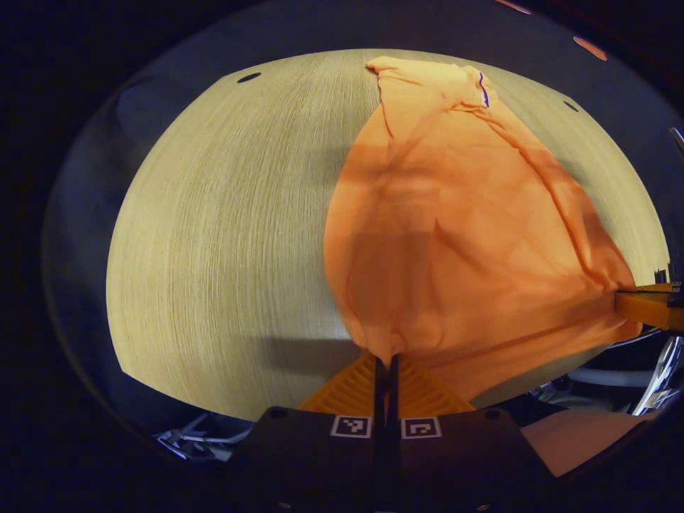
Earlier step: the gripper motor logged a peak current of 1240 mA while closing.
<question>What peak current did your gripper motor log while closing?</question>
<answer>1240 mA</answer>
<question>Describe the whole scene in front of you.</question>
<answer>I'm looking through a wide-angle lens at a light wood-grain table with a wrinkled orange cloth spread over its right part. My gripper, which has black-and-white markers on it, is at the near edge of the cloth, and another orange gripper is at its right side. The area around the table is dark, with some shiny metal parts near the bottom corners.</answer>
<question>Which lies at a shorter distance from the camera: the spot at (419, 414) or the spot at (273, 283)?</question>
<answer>spot at (419, 414)</answer>
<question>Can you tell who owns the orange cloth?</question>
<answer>No, I can't tell who owns it from the photo.</answer>
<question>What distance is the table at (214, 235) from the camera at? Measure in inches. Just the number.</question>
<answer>7.9</answer>
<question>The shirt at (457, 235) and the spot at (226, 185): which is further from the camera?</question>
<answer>spot at (226, 185)</answer>
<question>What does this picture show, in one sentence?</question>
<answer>A piece of orange fabric, possibly a garment, lies on a light wood-grain table while grippers hold it at the near edge and the right side.</answer>
